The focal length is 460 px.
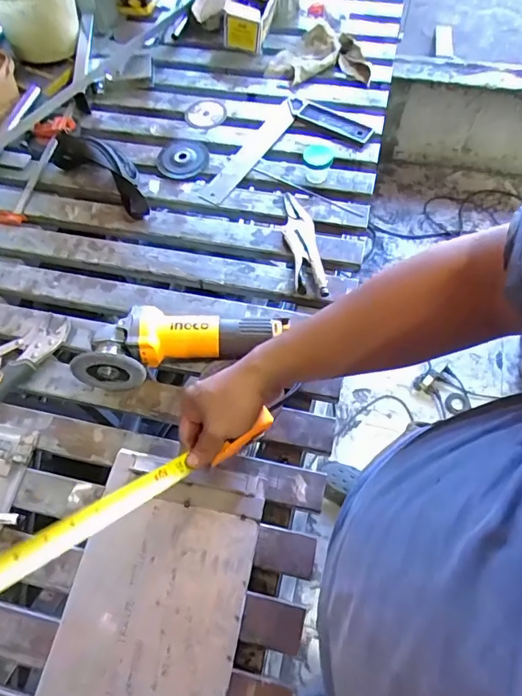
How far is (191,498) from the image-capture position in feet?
1.899

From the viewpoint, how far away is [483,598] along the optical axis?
25.6cm

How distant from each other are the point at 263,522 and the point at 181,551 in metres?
0.104

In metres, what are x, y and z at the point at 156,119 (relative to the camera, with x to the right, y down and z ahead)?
(-0.203, -0.443, 0.896)

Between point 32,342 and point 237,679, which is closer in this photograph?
point 237,679

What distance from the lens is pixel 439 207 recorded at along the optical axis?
186.8 centimetres

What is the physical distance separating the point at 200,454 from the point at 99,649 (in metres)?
0.246

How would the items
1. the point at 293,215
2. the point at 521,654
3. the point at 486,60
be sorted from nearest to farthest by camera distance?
the point at 521,654 → the point at 293,215 → the point at 486,60

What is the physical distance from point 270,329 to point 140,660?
1.370ft

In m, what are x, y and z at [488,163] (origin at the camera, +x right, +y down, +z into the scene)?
(0.941, -0.766, 1.917)

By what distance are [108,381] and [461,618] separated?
502 millimetres

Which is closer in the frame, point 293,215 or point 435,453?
point 435,453

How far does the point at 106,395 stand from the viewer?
0.648 meters

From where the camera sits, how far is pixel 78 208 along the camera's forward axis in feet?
2.654

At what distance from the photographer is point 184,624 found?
0.523 m

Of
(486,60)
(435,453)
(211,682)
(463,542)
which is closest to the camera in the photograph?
(463,542)

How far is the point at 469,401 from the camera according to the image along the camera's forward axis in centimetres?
149.0

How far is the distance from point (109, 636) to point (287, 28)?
3.790ft

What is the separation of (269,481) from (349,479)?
2.853 feet

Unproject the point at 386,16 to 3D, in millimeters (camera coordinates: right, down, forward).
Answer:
(270, -718, 1001)

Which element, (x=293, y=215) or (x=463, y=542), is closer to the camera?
(x=463, y=542)

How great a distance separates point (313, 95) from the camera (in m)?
0.906

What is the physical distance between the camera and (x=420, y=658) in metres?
0.272
